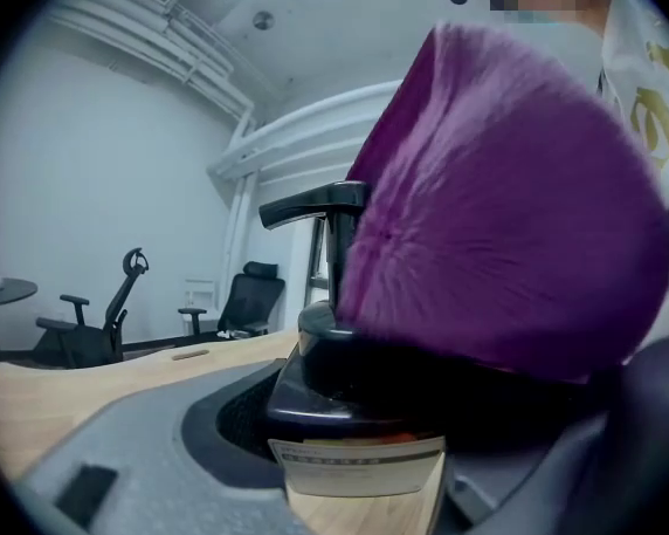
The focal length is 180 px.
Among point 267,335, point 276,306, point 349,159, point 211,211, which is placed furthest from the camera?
point 211,211

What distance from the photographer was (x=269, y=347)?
1.881 feet

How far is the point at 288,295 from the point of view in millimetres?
1576

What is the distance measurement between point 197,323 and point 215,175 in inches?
66.03

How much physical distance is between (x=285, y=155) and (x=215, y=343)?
1.532 meters

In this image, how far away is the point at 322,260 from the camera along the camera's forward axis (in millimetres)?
1818

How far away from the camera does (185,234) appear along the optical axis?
1585 mm

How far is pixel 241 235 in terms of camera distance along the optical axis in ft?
5.651

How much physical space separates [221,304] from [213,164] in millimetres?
1526

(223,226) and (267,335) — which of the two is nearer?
(267,335)

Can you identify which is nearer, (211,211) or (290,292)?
(290,292)

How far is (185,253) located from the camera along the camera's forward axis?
160.2 centimetres

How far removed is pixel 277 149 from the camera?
1338mm

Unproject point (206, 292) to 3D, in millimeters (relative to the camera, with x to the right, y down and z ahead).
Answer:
(-1470, 272, 1808)

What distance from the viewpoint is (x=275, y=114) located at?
1825mm

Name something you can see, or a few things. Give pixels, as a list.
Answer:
- soap dispenser (325,359)

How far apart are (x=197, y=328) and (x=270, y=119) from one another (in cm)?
243.8

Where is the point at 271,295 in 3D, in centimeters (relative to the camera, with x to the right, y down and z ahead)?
(-54.0, 24.0, 148.6)
